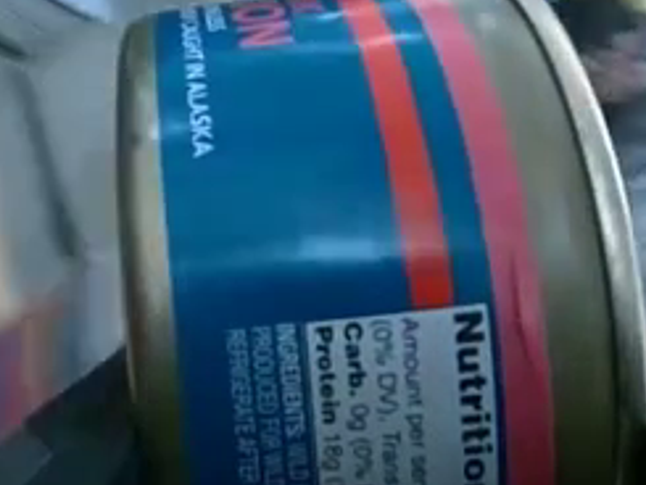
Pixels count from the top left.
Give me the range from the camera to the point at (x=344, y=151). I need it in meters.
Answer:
~0.081 m
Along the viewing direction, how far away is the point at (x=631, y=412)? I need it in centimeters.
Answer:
~7.9 cm
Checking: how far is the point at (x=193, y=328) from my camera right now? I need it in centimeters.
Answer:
~7.6 cm
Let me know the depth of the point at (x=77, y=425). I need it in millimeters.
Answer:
~74 mm
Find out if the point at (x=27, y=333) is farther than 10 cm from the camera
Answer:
Yes
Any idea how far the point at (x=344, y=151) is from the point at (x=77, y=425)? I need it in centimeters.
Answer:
~3.5 cm
